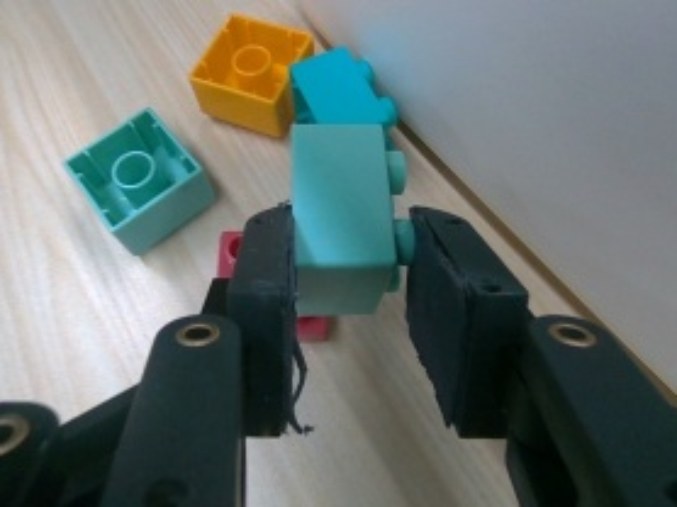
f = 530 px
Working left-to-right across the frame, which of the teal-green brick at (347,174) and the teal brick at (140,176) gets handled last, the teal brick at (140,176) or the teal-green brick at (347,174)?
The teal-green brick.
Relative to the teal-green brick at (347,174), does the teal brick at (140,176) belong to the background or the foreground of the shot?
The background.
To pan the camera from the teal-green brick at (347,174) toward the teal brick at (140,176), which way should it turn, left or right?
Left.
